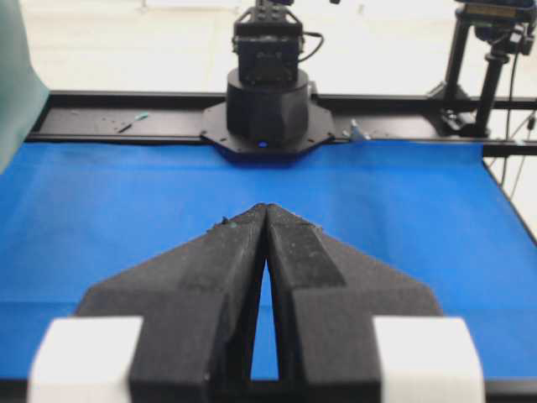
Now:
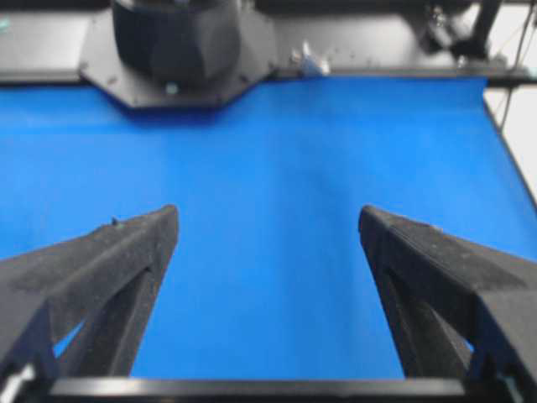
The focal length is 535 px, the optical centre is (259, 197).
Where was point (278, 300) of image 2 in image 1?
hidden
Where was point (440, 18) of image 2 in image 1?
[451, 116]
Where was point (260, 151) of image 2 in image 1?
[322, 183]
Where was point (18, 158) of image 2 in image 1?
[161, 181]
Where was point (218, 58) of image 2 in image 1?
[294, 127]
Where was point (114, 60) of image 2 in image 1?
[224, 129]
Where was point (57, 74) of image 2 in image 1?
[185, 137]
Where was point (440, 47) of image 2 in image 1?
[451, 132]
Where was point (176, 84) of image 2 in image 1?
[265, 142]
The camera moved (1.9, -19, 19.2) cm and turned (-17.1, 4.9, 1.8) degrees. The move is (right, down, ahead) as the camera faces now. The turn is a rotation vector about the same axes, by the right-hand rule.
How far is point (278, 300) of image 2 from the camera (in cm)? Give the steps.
In image 1: hidden, so can't triangulate
Depth by eye ≈ 40.1 cm
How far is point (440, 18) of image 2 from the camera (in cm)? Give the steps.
In image 1: (451, 116)
Lens distortion: small
Corrected for the turn = (451, 116) rotated by (17.1, -4.9, -1.8) degrees = (411, -62)
Parallax in y = -62 - 18 = -80 px
Pixels from centre = -62 - 197 = -259 px
Depth = (focal length * move down - pixels from centre * move ahead) / parallax = (535 * (-19) - (-259) * 19.2) / (-80) = (-10165 - (-4972.8)) / (-80) = -5192.2 / (-80) = 64.9 cm
